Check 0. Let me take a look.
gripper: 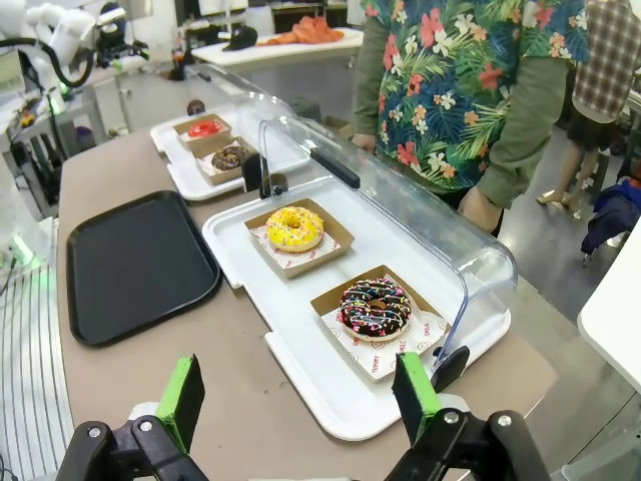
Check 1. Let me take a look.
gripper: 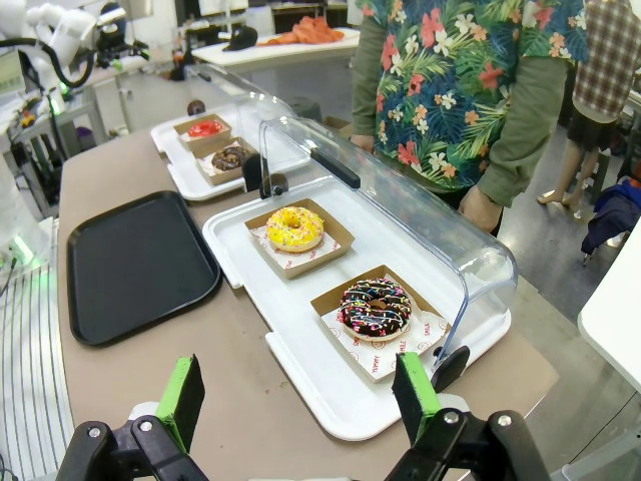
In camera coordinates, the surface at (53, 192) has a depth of 216.0 centimetres.
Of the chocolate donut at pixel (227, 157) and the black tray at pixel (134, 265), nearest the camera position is the black tray.
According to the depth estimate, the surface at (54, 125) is 159.4 centimetres from the camera.
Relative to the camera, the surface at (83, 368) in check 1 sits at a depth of 42.6 centimetres.
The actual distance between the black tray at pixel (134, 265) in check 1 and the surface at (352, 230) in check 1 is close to 38.2 centimetres.
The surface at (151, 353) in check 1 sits 45.0 centimetres from the camera.
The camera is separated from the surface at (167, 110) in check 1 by 298.2 centimetres.
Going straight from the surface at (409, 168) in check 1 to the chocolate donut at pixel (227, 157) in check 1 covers 40.2 centimetres.
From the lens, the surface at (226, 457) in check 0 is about 34.9 centimetres away.
